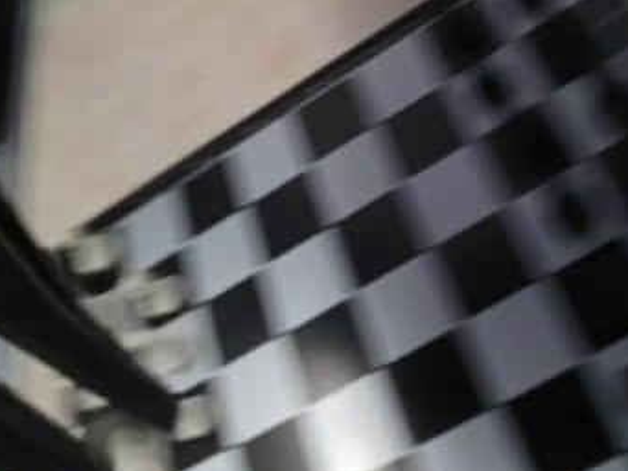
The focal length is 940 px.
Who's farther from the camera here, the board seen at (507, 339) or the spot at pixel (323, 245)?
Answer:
The spot at pixel (323, 245) lies farther out.
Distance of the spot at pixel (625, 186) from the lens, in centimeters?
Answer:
Somewhere near 29.7cm.
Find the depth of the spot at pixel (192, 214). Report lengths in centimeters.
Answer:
Its depth is about 39.8cm.
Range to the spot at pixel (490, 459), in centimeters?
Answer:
28.4cm, roughly.
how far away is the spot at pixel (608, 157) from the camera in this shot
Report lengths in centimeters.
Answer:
About 30.4cm.
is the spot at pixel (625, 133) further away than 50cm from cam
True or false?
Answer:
False.
